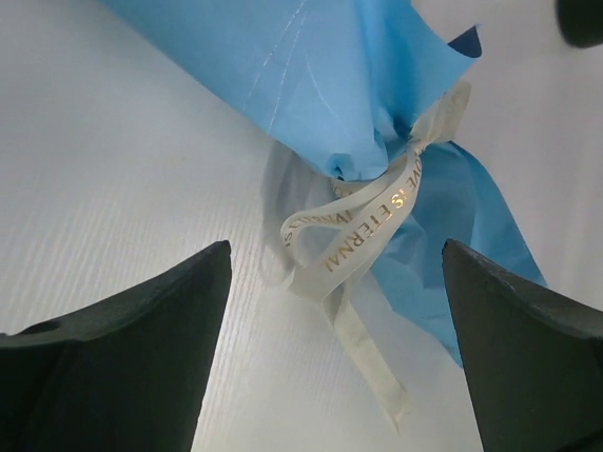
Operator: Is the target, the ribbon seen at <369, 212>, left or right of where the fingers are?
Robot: right
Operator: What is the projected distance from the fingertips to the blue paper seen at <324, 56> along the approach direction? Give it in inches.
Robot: approx. 3.7 inches
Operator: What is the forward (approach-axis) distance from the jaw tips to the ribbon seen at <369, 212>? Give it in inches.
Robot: approx. 3.0 inches
